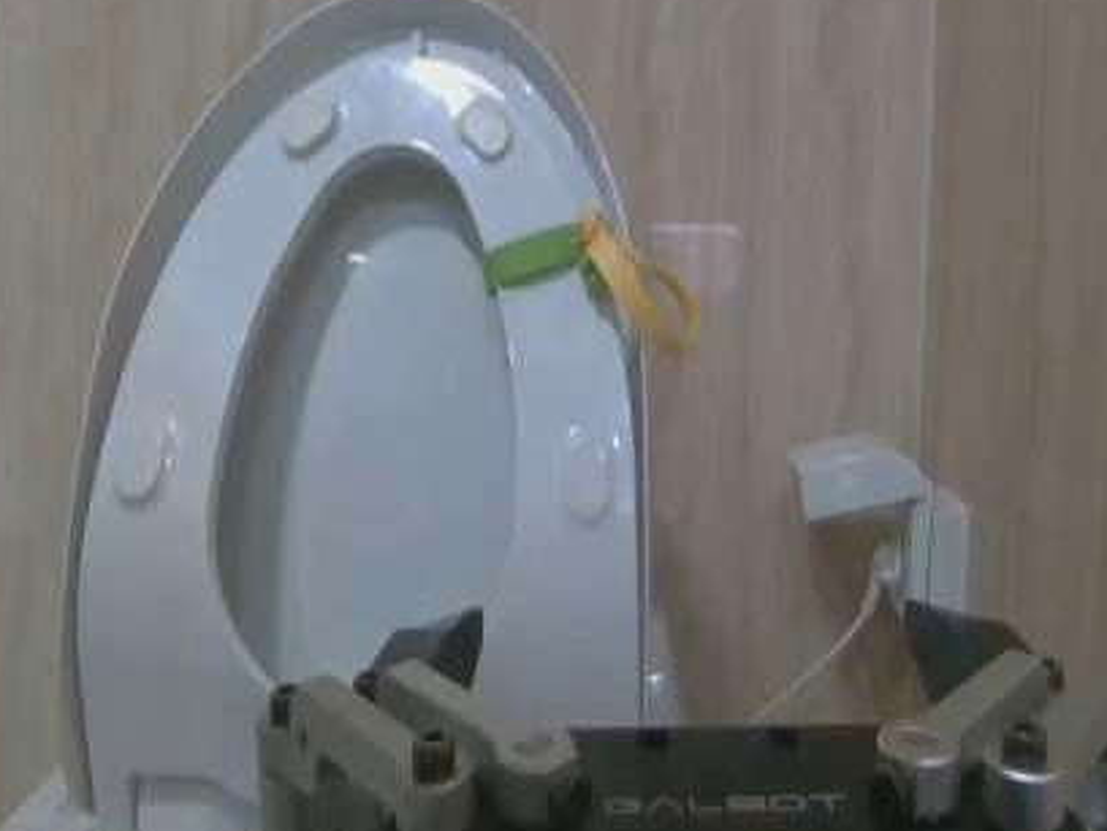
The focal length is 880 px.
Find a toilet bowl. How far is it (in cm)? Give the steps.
Location: (345, 446)
Endpoints: (74, 492), (641, 492)
Size in pixels = 641 - 74 = 567 px
Real size ~ 37.7 cm
Depth = focal length * real size / size in pixels = 880 * 37.7 / 567 = 58.5 cm
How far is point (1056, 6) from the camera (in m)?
0.65
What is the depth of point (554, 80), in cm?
65.7
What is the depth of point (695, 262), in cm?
90.2
